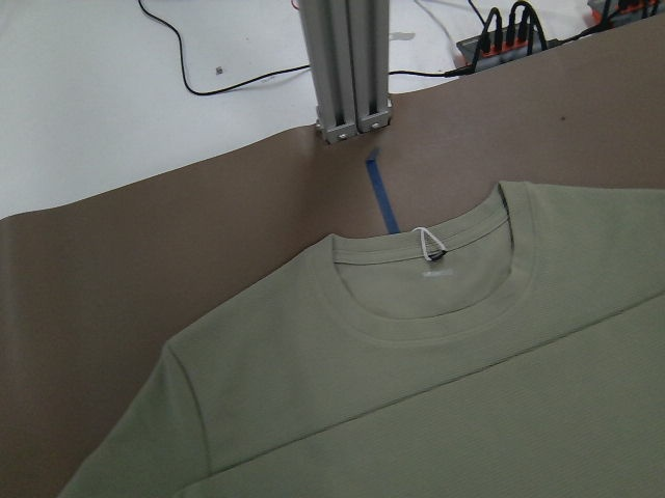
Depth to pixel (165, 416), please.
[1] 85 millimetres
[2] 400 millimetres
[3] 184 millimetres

[2] 400 millimetres

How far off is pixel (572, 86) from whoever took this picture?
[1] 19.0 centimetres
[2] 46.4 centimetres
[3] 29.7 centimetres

[2] 46.4 centimetres

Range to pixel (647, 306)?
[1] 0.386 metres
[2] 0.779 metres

[1] 0.386 metres

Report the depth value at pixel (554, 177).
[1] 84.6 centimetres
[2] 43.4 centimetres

[2] 43.4 centimetres

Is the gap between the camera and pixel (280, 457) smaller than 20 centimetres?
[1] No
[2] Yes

[1] No

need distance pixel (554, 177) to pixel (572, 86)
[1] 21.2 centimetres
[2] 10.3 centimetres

[2] 10.3 centimetres

